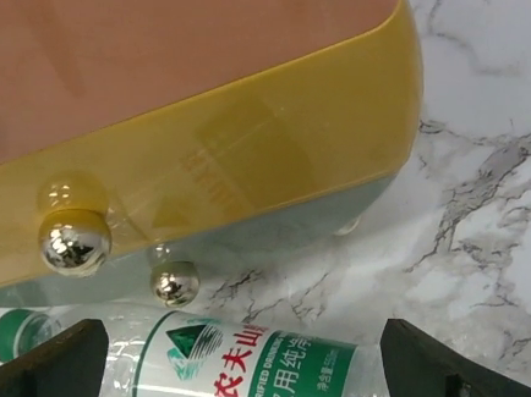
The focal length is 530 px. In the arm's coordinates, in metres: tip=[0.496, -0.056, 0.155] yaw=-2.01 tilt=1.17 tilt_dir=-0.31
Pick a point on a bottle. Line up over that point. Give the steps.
Bottle: pixel (266, 396)
Spot straight below the gripper: (302, 356)
Error right in the image: about -0.014 m
Error up in the image: about -0.017 m
Image right, in the arm's axes = (cos(yaw), sin(yaw)) = (cos(-2.01), sin(-2.01)) = (-0.425, -0.905)
Image up, in the arm's axes = (-sin(yaw), cos(yaw)) = (0.905, -0.425)
Move = error right * image right + error up * image up = -0.014 * (-0.425, -0.905) + (-0.017) * (0.905, -0.425) = (-0.009, 0.020) m
Target = tip + move = (0.496, -0.056) + (-0.009, 0.020) = (0.487, -0.036) m
Distance to move = sqrt((-0.009)^2 + 0.020^2) = 0.022 m
Lined up before the move (within 0.02 m)? 0.022 >= 0.02, so no
